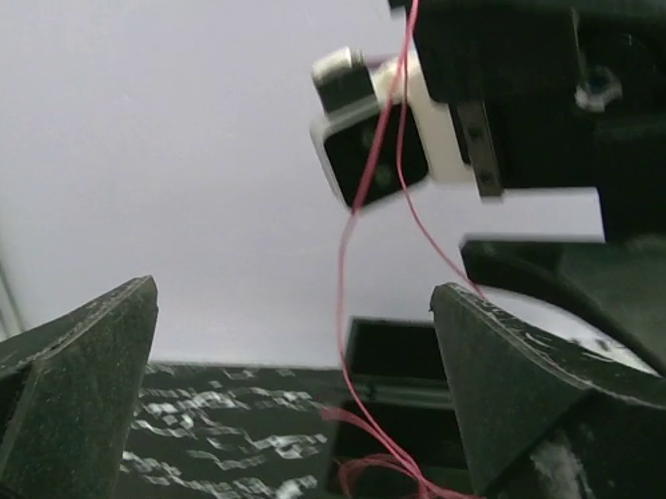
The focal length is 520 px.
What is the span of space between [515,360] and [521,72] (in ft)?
0.339

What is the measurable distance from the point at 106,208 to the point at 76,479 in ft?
1.992

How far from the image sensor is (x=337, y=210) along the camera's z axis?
616mm

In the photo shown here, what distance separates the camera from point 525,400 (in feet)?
0.320

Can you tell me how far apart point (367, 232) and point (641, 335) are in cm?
48.5

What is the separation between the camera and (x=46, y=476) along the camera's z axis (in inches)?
3.27

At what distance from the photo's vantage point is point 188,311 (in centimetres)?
70.1

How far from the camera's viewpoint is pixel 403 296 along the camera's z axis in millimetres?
658

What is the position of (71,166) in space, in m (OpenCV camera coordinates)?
(-0.326, -0.104, 0.624)

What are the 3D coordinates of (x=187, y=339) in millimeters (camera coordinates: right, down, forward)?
(-199, 123, 704)

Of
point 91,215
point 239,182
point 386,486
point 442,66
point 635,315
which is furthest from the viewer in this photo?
point 91,215

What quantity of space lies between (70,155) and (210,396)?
34.1cm

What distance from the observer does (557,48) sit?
0.155 m

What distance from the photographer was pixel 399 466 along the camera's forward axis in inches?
19.97

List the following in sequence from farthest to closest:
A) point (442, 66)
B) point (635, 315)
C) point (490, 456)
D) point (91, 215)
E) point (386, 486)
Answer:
point (91, 215)
point (386, 486)
point (442, 66)
point (635, 315)
point (490, 456)

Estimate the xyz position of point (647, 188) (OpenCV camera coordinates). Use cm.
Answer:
(10.1, -2.0, 17.1)

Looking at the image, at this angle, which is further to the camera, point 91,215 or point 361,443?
point 91,215

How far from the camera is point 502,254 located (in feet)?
0.657

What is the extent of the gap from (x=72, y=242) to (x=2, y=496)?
67.4 cm

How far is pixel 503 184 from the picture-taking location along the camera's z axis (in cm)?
20.6

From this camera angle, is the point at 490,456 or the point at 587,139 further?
the point at 587,139

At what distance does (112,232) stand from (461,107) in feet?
1.888

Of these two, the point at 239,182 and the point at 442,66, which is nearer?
the point at 442,66
